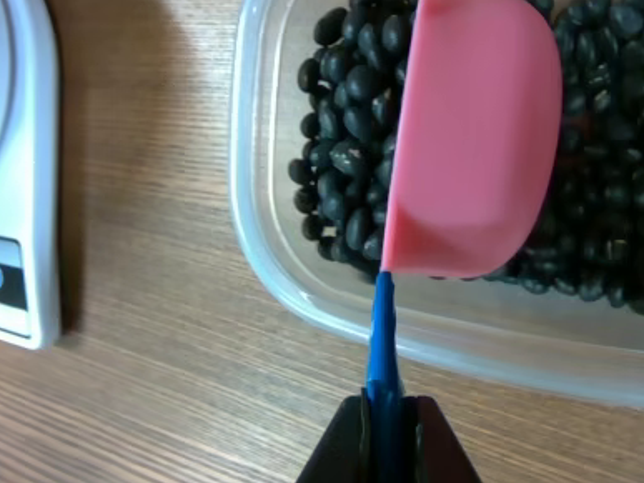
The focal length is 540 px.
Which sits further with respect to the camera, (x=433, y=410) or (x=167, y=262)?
(x=167, y=262)

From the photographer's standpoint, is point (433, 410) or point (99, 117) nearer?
point (433, 410)

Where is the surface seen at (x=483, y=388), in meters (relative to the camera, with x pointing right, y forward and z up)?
(0.061, 0.199, -0.055)

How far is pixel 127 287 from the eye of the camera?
0.295 metres

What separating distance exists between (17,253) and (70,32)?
0.120 meters

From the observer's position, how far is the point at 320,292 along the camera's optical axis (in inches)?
5.87

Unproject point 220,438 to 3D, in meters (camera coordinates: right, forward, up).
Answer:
(-0.048, 0.270, -0.095)

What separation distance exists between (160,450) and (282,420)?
8.2 centimetres

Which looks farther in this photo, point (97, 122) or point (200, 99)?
point (97, 122)

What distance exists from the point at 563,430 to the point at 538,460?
15mm

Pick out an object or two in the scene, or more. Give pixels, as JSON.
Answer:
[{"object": "pink scoop", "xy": [473, 127]}, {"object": "clear tub", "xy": [564, 363]}]

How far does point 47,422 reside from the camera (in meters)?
0.340

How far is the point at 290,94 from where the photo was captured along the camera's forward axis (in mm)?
162

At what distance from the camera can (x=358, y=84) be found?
0.154 meters

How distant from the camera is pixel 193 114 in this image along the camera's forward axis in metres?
0.261

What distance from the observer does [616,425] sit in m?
0.175

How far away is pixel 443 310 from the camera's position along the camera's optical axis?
0.204m

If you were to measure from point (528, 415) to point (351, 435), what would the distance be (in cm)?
13.9
